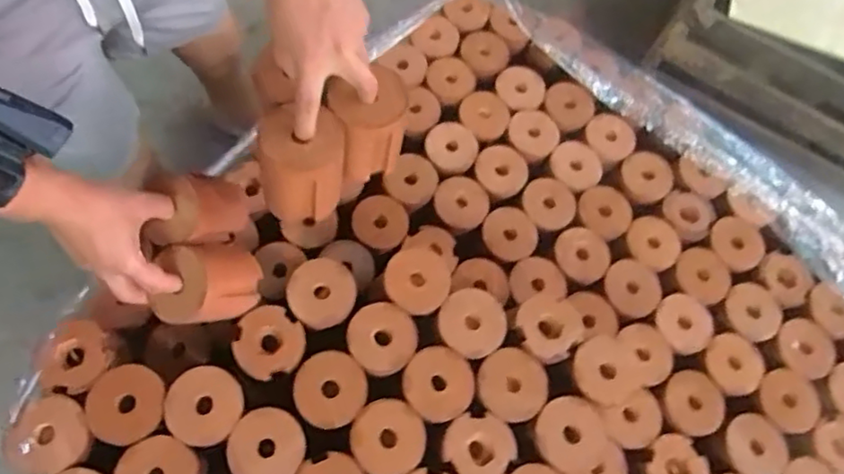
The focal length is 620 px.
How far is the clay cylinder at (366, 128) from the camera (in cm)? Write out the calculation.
Edges: (371, 64), (391, 169)
Real size ≈ 10.6 cm
Apparent size = sqrt((391 - 371)^2 + (169 - 64)^2) = 107 px
Depth = focal length * real size / apparent size = 620 * 10.6 / 107 = 61.4 cm
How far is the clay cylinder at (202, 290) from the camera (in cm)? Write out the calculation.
Edges: (150, 300), (260, 299)
Real size ≈ 11.7 cm
Apparent size = sqrt((260 - 150)^2 + (300 - 299)^2) = 110 px
Depth = focal length * real size / apparent size = 620 * 11.7 / 110 = 65.9 cm
